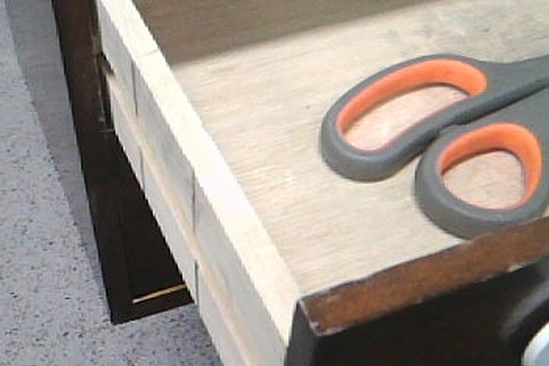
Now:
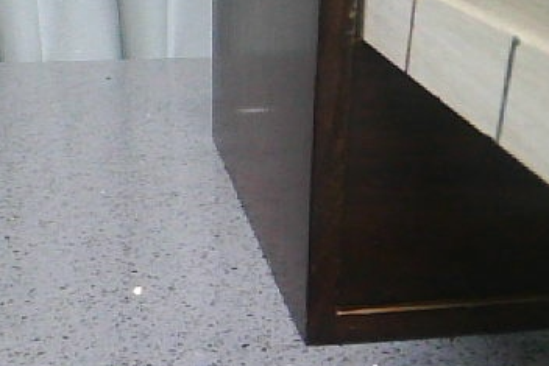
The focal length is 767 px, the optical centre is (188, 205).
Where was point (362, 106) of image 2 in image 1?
[124, 175]
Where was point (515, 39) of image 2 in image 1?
[196, 263]
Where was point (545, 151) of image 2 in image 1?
[218, 347]
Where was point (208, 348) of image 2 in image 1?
[36, 342]
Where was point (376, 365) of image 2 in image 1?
[166, 335]
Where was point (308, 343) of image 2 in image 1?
[114, 322]
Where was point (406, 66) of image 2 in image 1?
[144, 191]
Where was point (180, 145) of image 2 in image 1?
out of view
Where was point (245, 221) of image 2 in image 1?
[56, 179]
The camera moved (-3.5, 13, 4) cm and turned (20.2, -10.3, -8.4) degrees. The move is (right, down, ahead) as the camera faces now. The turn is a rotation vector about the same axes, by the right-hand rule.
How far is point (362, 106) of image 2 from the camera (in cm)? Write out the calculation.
Match in image 1: (124, 175)
Lens distortion: small
Without the rotation = (124, 175) rotated by (-20.2, 10.3, 8.4) degrees = (248, 454)
Disparity in y = 454 - 106 = 348 px
Pixels from centre = 454 - 205 = 249 px
Depth = (focal length × move down - pixels from centre × move ahead) / disparity = (767 × 13 - 249 × 4) / 348 = (9971 - 996) / 348 = 8975 / 348 = 25.8 cm
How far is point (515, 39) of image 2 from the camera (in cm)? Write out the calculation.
Match in image 1: (196, 263)
Lens distortion: small
Without the rotation = (196, 263) rotated by (-20.2, 10.3, 8.4) degrees = (313, 570)
Disparity in y = 570 - 39 = 531 px
Pixels from centre = 570 - 205 = 365 px
Depth = (focal length × move down - pixels from centre × move ahead) / disparity = (767 × 13 - 365 × 4) / 531 = (9971 - 1460) / 531 = 8511 / 531 = 16.0 cm
